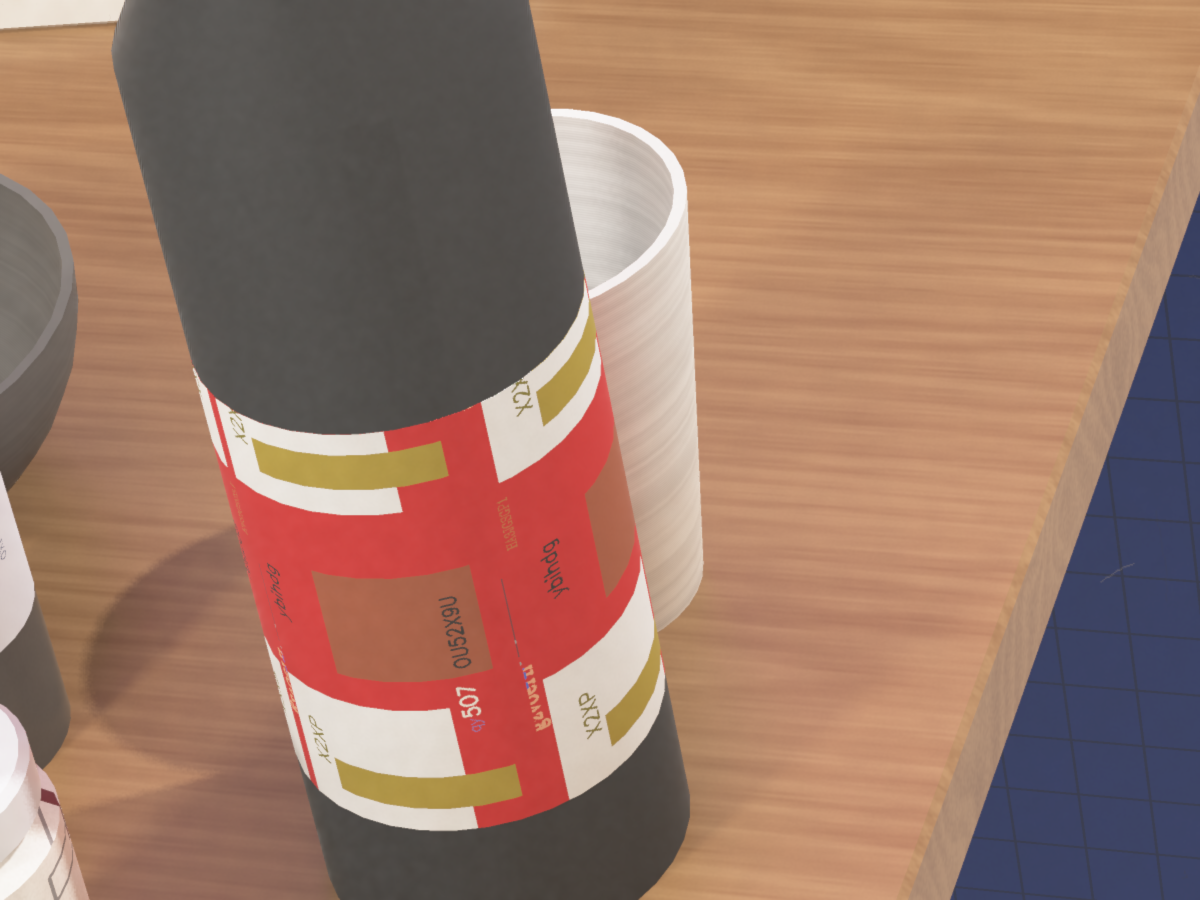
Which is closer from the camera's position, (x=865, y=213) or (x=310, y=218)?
(x=310, y=218)

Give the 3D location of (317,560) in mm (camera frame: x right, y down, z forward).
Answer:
(-61, 24, 1084)

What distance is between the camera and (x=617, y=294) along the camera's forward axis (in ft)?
3.791

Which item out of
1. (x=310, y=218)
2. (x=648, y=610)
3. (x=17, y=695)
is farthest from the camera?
(x=17, y=695)

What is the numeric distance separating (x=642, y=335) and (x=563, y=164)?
0.223 ft

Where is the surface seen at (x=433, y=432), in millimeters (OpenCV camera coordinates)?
(-35, -4, 1058)

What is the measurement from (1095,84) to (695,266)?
0.129 meters

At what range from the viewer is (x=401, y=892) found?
114.6 cm

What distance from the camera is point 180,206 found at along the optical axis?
1.037 meters

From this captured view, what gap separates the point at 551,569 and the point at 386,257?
0.097 m

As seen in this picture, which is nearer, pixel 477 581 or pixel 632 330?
pixel 477 581

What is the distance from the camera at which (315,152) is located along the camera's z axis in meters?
1.012

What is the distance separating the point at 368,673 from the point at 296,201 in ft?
0.426

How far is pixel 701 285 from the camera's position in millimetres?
1342

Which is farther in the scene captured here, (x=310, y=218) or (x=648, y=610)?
(x=648, y=610)

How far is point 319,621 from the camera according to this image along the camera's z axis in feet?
3.602

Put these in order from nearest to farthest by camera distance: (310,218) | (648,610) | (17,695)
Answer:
(310,218)
(648,610)
(17,695)

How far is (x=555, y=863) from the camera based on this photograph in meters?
1.137

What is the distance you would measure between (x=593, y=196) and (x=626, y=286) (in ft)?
0.228

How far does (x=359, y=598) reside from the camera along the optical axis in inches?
42.79

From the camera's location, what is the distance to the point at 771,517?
1260mm

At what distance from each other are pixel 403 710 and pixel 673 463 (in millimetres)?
129

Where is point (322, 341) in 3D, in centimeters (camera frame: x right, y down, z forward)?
(-5.8, -2.3, 104.2)
